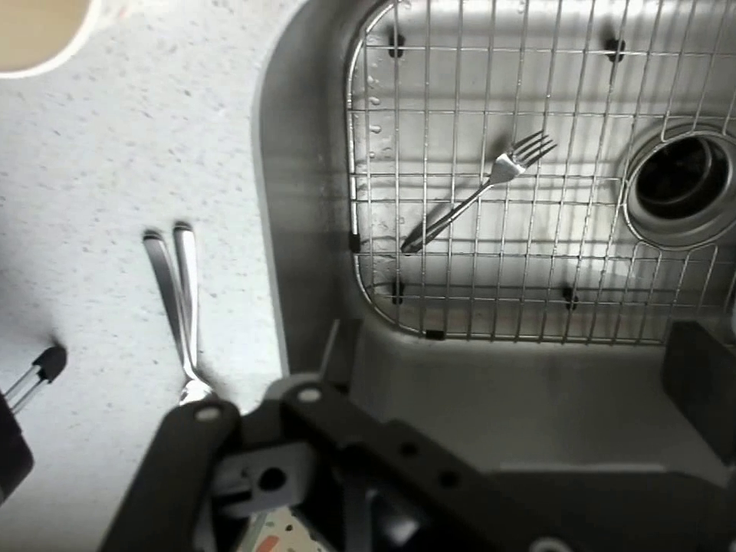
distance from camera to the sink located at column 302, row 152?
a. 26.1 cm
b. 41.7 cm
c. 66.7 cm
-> b.
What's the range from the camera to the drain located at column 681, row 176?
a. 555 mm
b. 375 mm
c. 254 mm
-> a.
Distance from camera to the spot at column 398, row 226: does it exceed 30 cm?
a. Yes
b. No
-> a.
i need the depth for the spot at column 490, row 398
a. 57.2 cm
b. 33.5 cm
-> a.
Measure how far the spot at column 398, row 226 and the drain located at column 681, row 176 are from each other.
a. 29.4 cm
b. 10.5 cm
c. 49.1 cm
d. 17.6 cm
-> a.
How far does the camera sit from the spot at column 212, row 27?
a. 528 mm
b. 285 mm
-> b.
